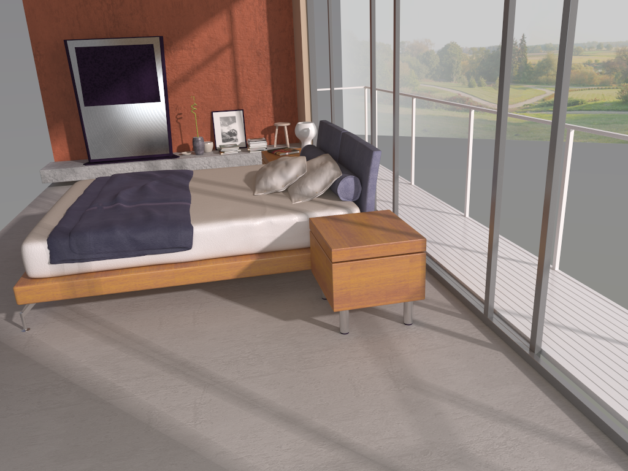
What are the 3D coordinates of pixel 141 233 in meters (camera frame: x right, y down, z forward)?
(-1.10, -0.01, 3.46)

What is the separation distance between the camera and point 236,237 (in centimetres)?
363

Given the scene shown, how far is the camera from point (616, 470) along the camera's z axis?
214 centimetres

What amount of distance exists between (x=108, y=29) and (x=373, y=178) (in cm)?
523

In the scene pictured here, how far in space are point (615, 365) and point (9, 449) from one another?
2874 mm

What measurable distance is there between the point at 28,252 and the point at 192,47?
195 inches

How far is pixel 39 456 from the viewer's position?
236cm

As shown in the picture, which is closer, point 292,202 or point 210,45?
point 292,202

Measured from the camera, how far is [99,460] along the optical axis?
2320 mm

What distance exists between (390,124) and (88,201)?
71.1 feet

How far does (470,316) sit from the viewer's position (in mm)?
3397

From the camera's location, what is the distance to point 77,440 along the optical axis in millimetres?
2454

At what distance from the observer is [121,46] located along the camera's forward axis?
6979 millimetres

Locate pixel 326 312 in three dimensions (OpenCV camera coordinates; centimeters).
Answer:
(8, 50, 353)

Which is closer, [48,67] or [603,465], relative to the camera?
[603,465]

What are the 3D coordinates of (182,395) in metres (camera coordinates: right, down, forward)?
(-0.66, 0.81, 2.74)

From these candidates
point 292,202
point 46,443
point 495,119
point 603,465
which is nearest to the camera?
point 603,465

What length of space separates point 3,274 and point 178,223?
6.15ft

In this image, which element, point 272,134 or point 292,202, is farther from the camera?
point 272,134

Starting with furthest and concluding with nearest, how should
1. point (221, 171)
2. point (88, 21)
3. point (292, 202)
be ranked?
1. point (88, 21)
2. point (221, 171)
3. point (292, 202)

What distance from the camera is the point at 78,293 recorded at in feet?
11.4

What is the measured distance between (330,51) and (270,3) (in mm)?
1765

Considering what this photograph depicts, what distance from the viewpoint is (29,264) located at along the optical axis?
341 cm
